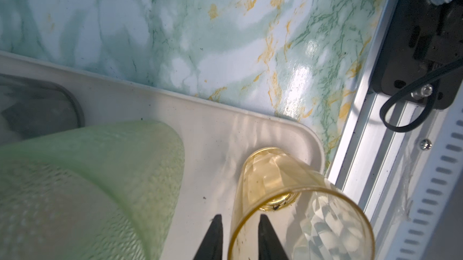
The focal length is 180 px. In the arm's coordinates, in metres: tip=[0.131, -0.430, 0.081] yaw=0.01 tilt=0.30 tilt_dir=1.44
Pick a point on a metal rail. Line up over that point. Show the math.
Metal rail: pixel (362, 149)
Going straight down, the gripper lands at: (238, 224)
Gap right in the image ≈ 0.118 m
Gap up in the image ≈ 0.012 m
Image right, in the arm's axes = (cos(yaw), sin(yaw)) = (cos(0.01), sin(0.01)) = (1.000, 0.010)
Image up, in the arm's axes = (-sin(yaw), cos(yaw)) = (-0.010, 1.000)
Move = gap right × image right + gap up × image up = 0.118 × (1.000, 0.010) + 0.012 × (-0.010, 1.000) = (0.118, 0.013) m
Goal = tip + move = (0.131, -0.430) + (0.118, 0.013) = (0.249, -0.417) m
Length of the move = √(0.118² + 0.013²) = 0.119 m
Lined up before moving (within 0.02 m)? 0.119 ≥ 0.02, so no
